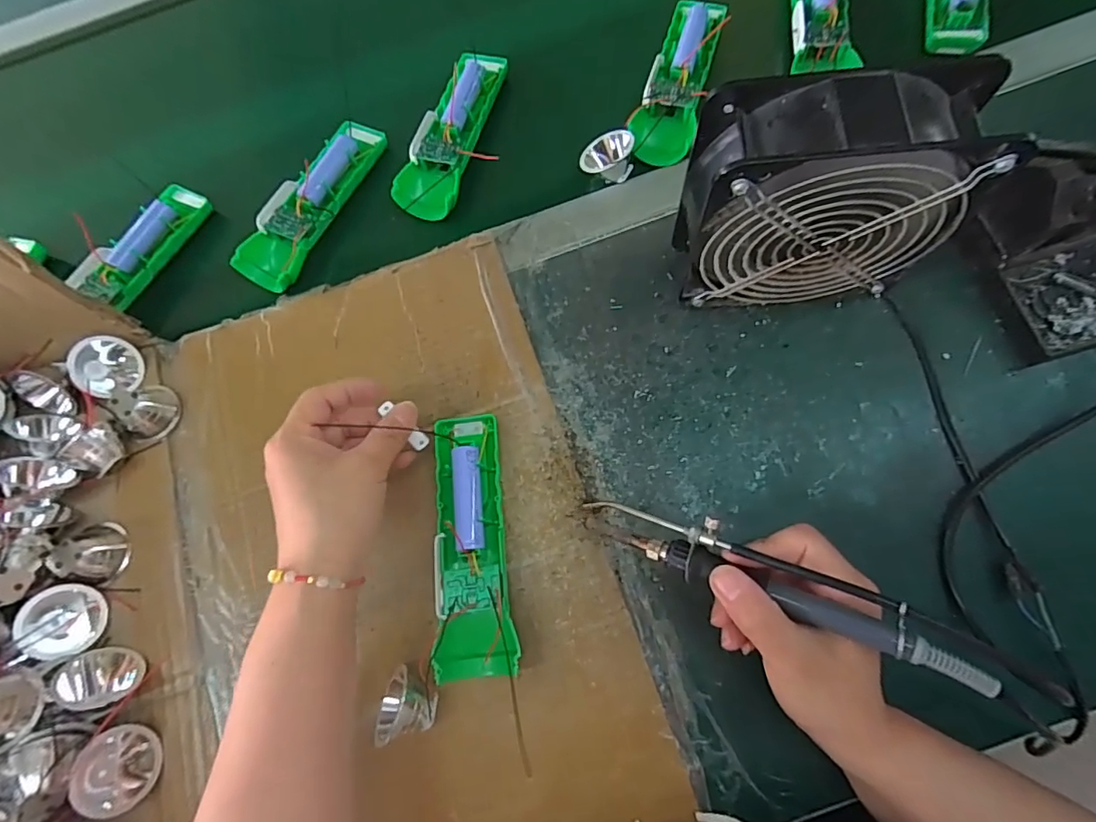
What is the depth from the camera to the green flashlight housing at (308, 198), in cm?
43.3
